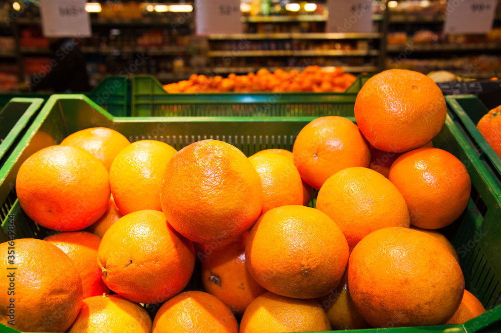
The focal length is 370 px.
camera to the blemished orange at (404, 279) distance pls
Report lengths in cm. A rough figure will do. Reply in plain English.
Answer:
Approximately 26 cm.
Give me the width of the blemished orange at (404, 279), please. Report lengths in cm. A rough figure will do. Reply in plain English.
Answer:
Looks like 8 cm.
